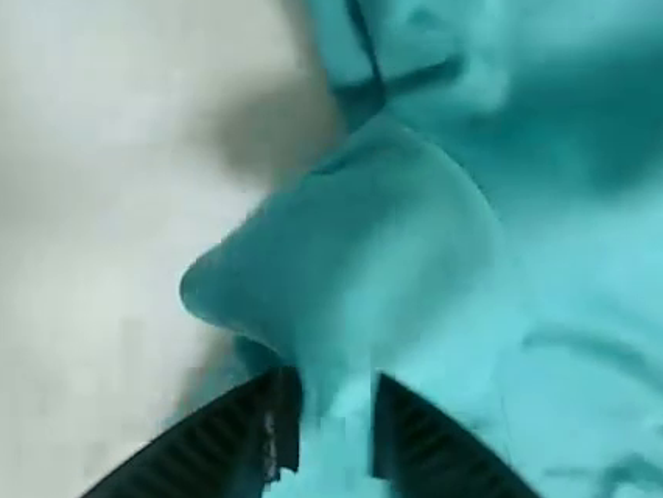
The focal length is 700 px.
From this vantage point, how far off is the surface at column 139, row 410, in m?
0.168 m
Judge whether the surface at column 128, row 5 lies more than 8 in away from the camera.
No
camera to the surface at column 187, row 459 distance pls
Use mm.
104 mm
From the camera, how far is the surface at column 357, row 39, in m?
0.146 m
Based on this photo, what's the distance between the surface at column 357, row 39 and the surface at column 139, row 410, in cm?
9.9 cm
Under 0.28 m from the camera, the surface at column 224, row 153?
Yes
